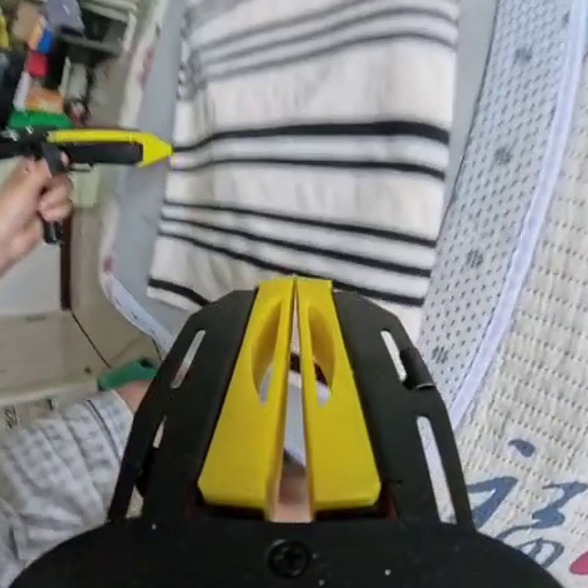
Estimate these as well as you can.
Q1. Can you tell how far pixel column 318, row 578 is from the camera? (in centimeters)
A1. Its depth is about 4.2 centimetres.

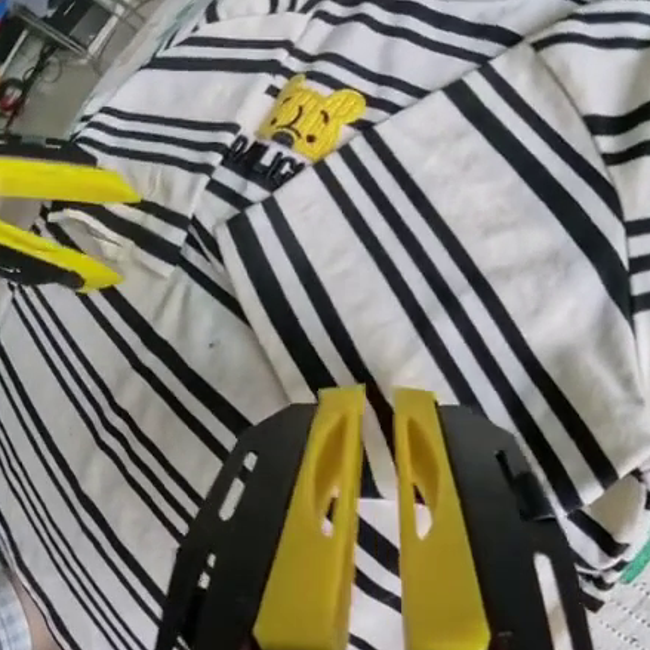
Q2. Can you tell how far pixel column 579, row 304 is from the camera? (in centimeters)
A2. Its depth is about 18.1 centimetres.

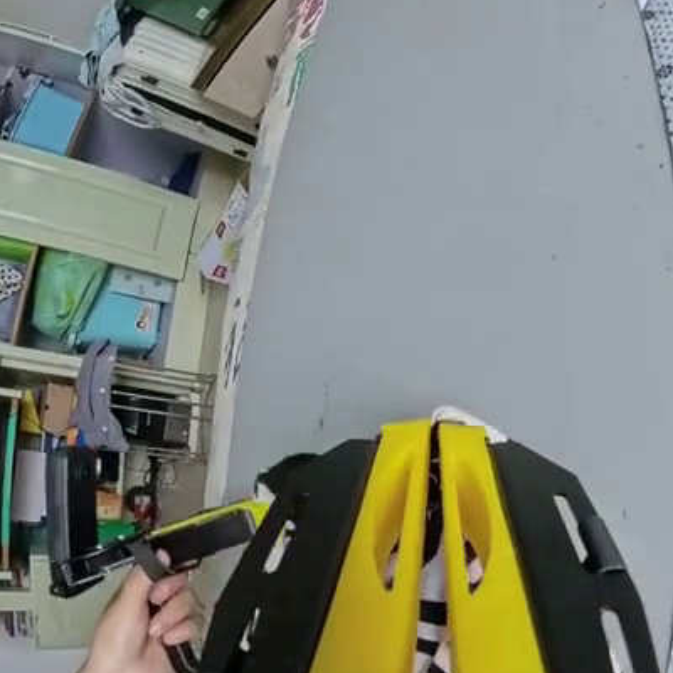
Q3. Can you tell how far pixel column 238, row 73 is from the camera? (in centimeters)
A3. Its depth is about 133.7 centimetres.

